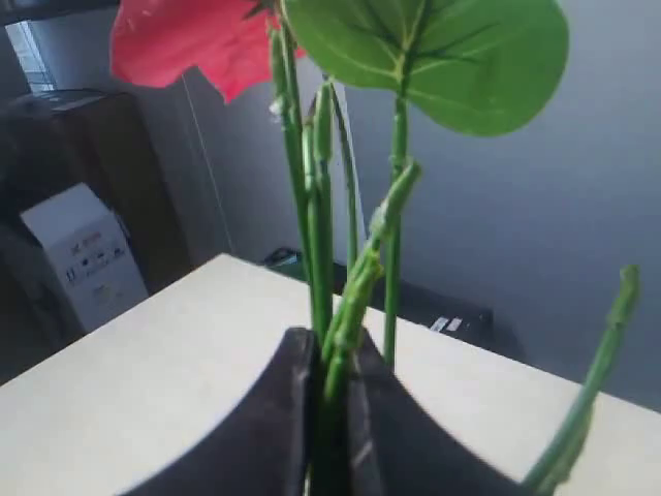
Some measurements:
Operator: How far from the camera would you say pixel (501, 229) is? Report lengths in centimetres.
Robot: Looks like 78.9 centimeters.
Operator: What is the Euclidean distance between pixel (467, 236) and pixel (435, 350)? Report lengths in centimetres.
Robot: I'd say 33.3 centimeters.
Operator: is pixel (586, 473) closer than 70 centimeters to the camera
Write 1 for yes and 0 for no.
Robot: 1
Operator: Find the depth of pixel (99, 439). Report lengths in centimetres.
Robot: Estimated at 52.9 centimeters.
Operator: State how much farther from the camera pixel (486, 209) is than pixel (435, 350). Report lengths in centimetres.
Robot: by 23.5 centimeters
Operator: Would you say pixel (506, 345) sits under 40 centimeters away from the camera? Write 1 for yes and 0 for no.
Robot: 0
